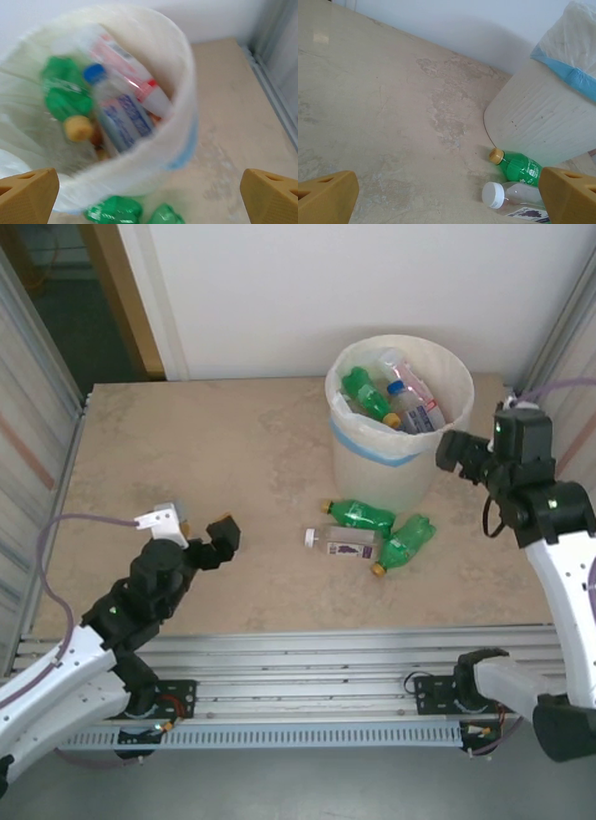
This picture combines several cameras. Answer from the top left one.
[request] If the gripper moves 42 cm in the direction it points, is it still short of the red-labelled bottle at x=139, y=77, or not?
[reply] no
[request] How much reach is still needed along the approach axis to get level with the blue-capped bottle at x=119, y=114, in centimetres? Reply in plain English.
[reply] Something like 14.1 cm.
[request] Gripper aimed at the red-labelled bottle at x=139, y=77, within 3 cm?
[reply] yes
